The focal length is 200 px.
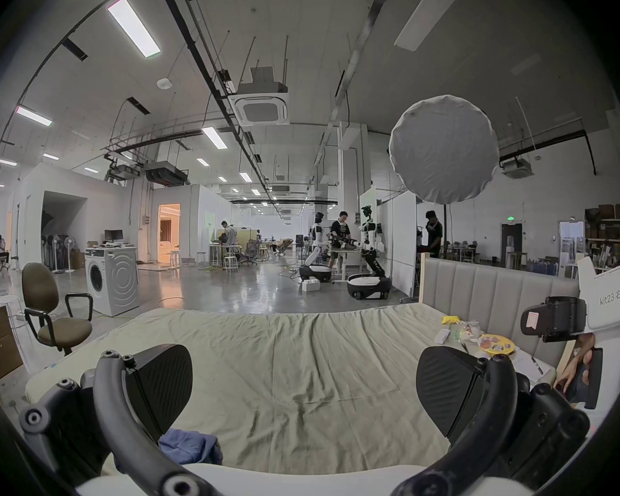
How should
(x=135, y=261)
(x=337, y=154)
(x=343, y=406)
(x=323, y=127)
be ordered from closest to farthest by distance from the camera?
(x=343, y=406) → (x=135, y=261) → (x=323, y=127) → (x=337, y=154)

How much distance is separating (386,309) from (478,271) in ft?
2.180

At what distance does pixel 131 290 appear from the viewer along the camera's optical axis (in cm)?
192.4

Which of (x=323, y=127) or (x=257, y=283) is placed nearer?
(x=257, y=283)

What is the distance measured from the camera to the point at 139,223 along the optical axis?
541.8cm

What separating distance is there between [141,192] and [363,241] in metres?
7.597

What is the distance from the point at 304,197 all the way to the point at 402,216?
5.289 m

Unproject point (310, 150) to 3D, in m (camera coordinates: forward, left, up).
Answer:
(7.557, -0.050, 3.981)

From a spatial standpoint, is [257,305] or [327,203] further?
[327,203]

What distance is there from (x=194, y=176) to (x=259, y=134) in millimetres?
3056

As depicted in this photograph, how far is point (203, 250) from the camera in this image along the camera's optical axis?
21.343 ft

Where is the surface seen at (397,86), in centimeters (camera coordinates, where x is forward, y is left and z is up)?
(378.8, -231.0, 423.5)

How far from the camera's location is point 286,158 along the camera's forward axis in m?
7.809

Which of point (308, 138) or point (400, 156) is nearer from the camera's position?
point (400, 156)

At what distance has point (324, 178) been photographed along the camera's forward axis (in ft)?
24.928

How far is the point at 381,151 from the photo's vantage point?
6511 mm

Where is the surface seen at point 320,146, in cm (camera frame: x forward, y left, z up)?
(689.9, -40.2, 379.0)

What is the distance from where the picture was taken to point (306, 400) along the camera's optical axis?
0.485 metres

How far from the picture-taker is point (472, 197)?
117.6cm

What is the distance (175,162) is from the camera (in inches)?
233.52

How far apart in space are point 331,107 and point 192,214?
591.5 centimetres

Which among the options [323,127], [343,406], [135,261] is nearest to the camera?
[343,406]

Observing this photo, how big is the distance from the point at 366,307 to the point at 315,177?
20.910 ft
